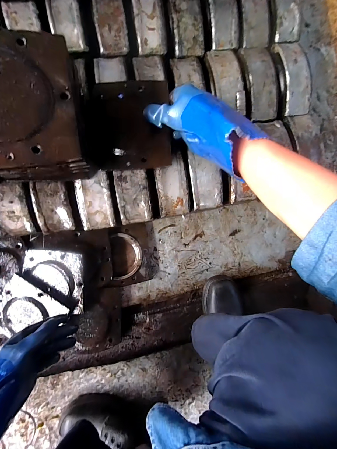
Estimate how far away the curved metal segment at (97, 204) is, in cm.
38.6
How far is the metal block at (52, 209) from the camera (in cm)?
38.7
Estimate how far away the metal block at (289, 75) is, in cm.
45.6
